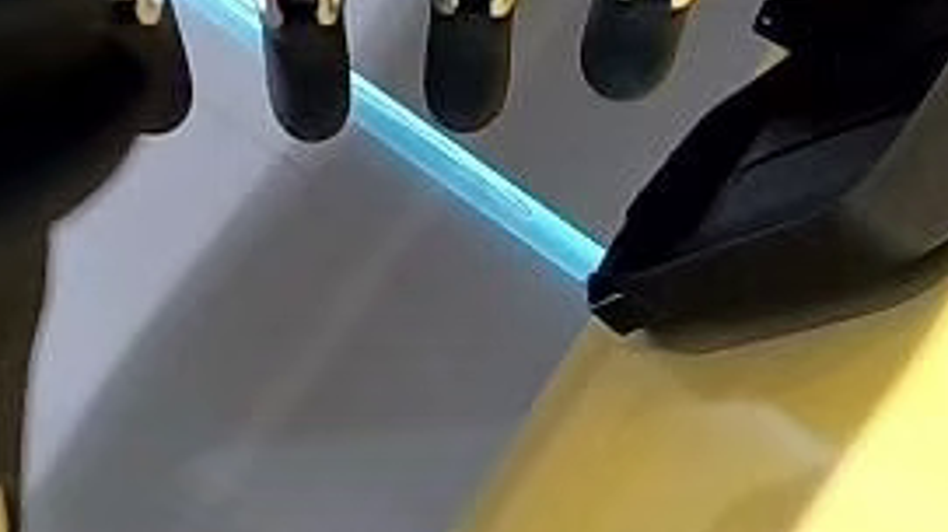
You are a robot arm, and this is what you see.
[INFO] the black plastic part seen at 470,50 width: 0.6 inches
